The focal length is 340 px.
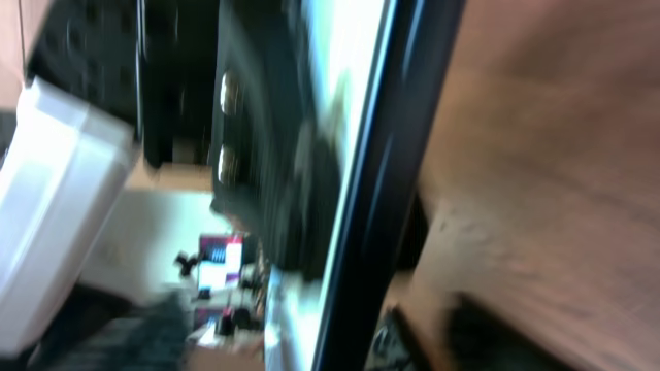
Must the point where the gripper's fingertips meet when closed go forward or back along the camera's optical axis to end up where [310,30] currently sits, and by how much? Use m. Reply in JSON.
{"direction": "back", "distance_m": 0.025}

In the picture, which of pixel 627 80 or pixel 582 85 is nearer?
pixel 627 80

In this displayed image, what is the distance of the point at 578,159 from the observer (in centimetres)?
27.0

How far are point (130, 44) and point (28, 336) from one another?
212mm

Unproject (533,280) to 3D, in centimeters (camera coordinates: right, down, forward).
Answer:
(18.7, 8.8, 30.1)

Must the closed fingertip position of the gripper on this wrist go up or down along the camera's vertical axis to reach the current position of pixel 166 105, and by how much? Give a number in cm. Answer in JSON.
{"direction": "up", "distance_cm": 6.1}

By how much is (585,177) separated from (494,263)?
12.7 centimetres

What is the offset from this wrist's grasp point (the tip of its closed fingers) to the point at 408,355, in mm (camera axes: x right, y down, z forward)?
(114, 204, 368)

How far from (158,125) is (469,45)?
0.411 m

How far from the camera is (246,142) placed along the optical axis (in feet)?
0.299

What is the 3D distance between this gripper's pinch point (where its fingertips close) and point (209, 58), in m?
0.085

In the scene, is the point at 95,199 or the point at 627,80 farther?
the point at 627,80

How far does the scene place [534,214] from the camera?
30.6cm

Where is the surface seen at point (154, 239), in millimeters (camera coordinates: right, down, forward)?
(-2021, 651, 3887)

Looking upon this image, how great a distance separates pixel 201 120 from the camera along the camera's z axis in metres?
0.118

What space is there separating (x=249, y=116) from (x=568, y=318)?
0.308 metres

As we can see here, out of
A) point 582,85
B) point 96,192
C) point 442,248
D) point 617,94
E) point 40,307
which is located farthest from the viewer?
point 442,248

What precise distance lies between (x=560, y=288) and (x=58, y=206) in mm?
371

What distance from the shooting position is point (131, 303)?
0.996 ft

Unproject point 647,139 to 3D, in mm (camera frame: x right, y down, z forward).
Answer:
(217, -30, 225)

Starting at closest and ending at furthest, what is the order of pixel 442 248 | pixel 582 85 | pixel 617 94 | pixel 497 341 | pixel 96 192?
pixel 497 341 < pixel 96 192 < pixel 617 94 < pixel 582 85 < pixel 442 248

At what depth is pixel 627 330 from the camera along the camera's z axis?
22.8 centimetres

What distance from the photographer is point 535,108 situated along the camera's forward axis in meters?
0.313

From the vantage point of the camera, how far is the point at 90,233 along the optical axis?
0.709 ft

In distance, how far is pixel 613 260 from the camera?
23.9 cm

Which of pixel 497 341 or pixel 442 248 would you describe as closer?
pixel 497 341

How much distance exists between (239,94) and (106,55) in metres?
0.119
